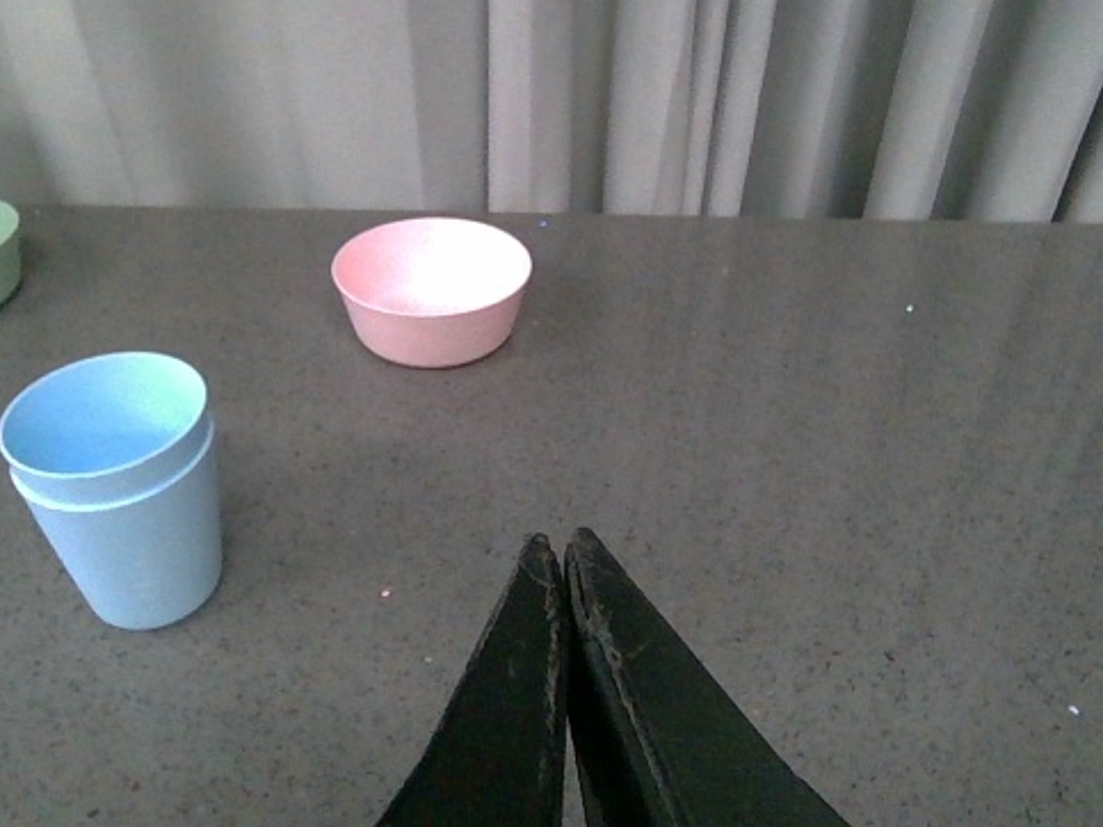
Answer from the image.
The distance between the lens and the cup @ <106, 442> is thirty-nine centimetres.
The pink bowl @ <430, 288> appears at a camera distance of sixty centimetres.
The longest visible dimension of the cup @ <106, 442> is eleven centimetres.
